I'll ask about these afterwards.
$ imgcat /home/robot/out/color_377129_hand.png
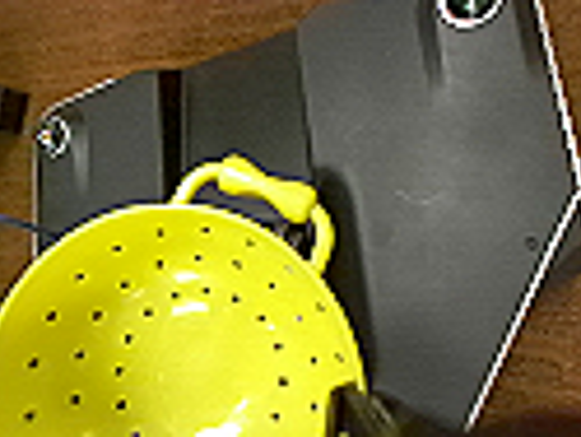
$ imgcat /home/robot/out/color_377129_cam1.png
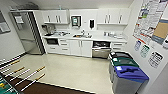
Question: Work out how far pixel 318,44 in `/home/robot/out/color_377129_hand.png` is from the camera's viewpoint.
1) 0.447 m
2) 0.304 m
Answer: 1

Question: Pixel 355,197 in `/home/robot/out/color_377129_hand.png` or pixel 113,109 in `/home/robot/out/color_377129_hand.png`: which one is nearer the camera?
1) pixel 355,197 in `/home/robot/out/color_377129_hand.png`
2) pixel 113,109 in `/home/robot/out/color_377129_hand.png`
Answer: 1

